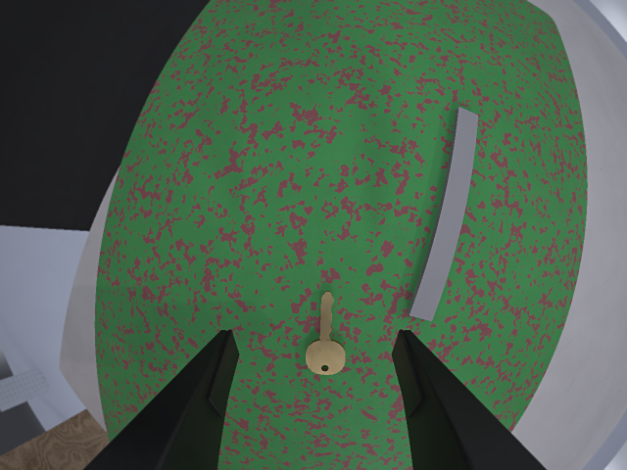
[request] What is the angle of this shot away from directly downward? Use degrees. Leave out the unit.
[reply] 7
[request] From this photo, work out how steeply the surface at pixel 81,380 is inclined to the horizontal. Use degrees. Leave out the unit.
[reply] 0
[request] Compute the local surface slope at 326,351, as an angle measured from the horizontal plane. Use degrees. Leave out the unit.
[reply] 0
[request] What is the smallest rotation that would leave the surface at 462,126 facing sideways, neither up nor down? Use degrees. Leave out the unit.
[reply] 90
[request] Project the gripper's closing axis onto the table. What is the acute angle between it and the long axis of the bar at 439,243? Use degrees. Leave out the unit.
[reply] 72
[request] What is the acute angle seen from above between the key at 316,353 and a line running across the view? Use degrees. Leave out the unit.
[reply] 89
